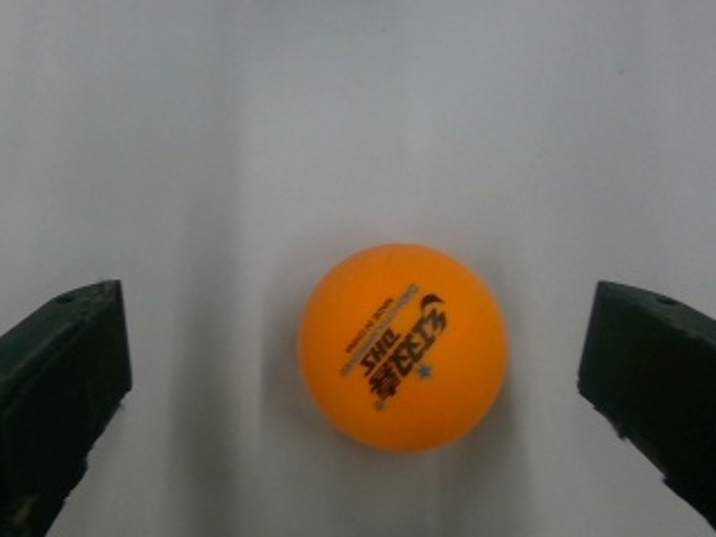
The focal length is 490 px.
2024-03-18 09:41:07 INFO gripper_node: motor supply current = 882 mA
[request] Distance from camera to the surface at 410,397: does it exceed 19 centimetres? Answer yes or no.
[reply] no
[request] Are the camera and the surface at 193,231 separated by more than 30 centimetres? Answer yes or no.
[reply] no
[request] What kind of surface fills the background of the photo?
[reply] A plain, pale grey surface
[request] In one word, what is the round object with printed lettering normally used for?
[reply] Sport
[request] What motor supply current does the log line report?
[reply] The log line reports a motor supply current of 882 mA.
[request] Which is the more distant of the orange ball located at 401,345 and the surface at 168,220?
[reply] the surface at 168,220
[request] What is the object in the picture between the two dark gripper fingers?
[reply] An orange table tennis ball
